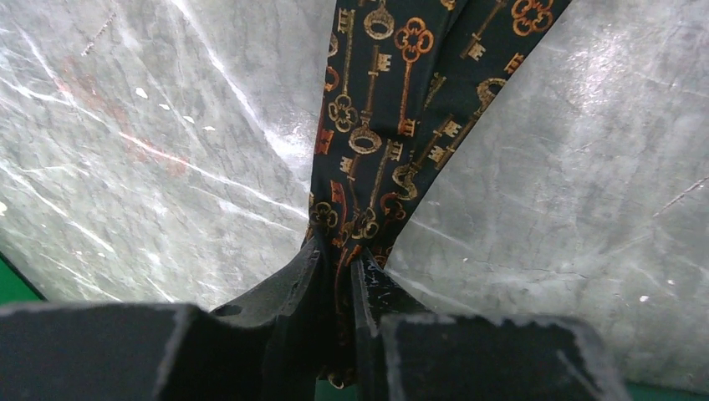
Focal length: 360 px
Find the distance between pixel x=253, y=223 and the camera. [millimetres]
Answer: About 162mm.
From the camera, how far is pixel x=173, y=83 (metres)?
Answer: 0.134m from the camera.
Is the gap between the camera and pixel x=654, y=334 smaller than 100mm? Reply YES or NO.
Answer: NO
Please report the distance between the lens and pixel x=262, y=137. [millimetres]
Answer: Estimated at 138mm.
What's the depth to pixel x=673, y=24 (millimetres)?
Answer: Approximately 92mm.
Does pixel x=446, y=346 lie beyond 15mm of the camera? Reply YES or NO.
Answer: YES
